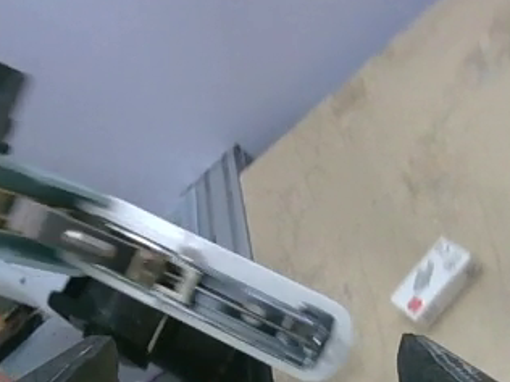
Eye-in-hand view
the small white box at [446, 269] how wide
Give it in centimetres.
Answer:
roughly 3.2cm
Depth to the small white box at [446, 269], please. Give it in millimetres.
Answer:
roughly 397mm
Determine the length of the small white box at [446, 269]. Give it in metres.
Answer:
roughly 0.054m
